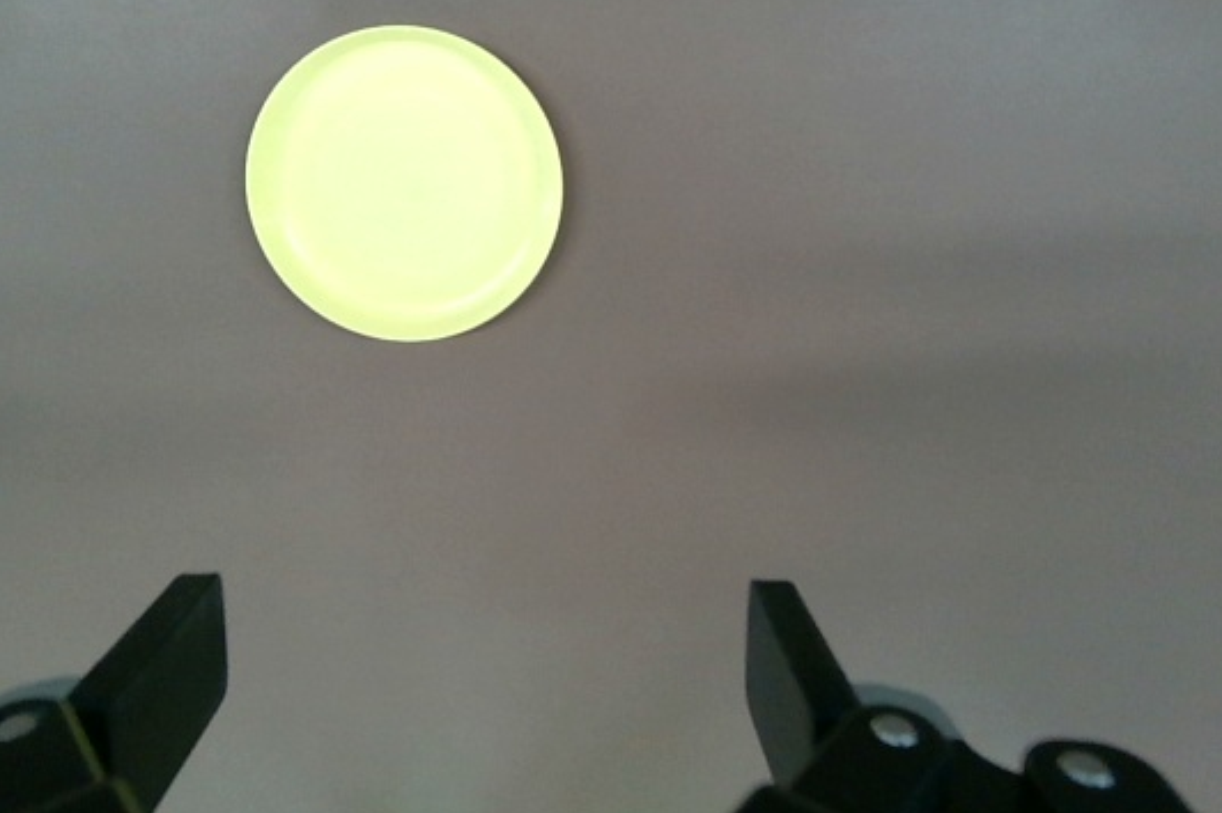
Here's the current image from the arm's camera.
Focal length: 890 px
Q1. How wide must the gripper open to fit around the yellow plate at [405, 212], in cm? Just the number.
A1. 18.4

